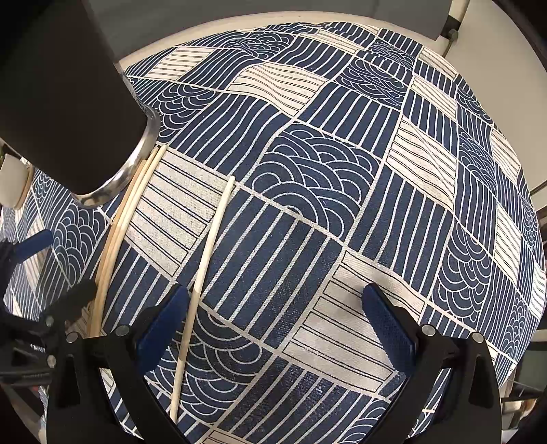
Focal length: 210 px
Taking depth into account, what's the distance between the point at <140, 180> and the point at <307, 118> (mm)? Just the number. 139
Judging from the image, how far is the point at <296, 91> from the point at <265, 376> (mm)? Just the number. 219
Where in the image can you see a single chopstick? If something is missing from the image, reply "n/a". <204, 263>
